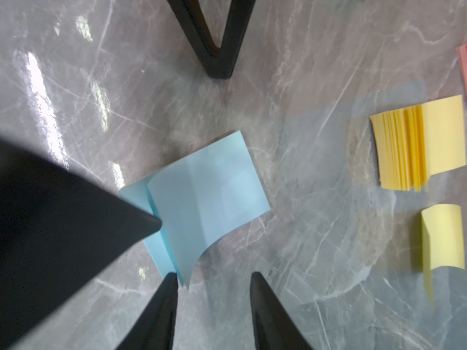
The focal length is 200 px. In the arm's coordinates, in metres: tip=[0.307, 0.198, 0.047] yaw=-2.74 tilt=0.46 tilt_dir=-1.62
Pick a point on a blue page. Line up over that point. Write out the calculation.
Blue page: at (207, 194)
Where the gripper would land: (204, 249)
Offset right in the picture ≈ 0.001 m
Offset up in the picture ≈ 0.035 m
Picture right, in the arm's axes = (cos(yaw), sin(yaw)) = (cos(-2.74), sin(-2.74)) = (-0.920, -0.391)
Picture up, in the arm's axes = (-sin(yaw), cos(yaw)) = (0.391, -0.920)
Move = offset right × picture right + offset up × picture up = 0.001 × (-0.920, -0.391) + 0.035 × (0.391, -0.920) = (0.013, -0.033) m
New position = tip + move = (0.307, 0.198) + (0.013, -0.033) = (0.320, 0.165) m
Distance to move = √(0.013² + (-0.033)²) = 0.035 m
Lined up to begin with (within 0.02 m)? 0.035 ≥ 0.02, so no
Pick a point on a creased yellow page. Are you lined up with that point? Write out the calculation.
Creased yellow page: at (443, 112)
Where the gripper would land: (204, 249)
Offset right in the picture ≈ 0.179 m
Offset up in the picture ≈ 0.090 m
Picture right, in the arm's axes = (cos(yaw), sin(yaw)) = (cos(-2.74), sin(-2.74)) = (-0.920, -0.391)
Picture up, in the arm's axes = (-sin(yaw), cos(yaw)) = (0.391, -0.920)
Move = offset right × picture right + offset up × picture up = 0.179 × (-0.920, -0.391) + 0.090 × (0.391, -0.920) = (-0.129, -0.153) m
New position = tip + move = (0.307, 0.198) + (-0.129, -0.153) = (0.178, 0.045) m
Distance to move = √((-0.129)² + (-0.153)²) = 0.200 m
Lined up (within 0.02 m)? 0.200 ≥ 0.02, so no
